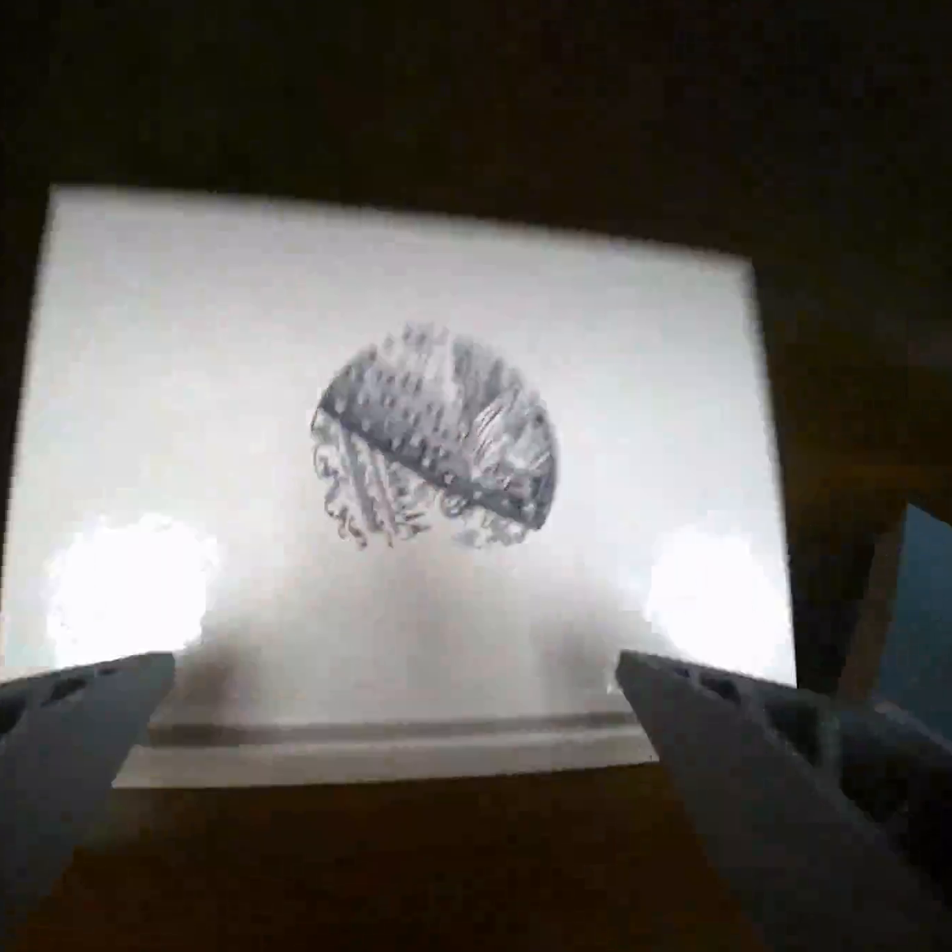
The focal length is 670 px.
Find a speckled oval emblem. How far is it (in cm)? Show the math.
Pixel: (428, 431)
Opposite edges: (312, 437), (553, 434)
Size in the image = √((553 − 312)² + (437 − 434)²) = 241 px
Actual size ≈ 7.4 cm
Depth = focal length × actual size ÷ size in the image = 670 × 7.4 ÷ 241 = 20.6 cm
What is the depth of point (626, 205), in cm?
24.8
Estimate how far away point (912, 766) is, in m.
0.06
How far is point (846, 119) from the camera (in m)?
0.23
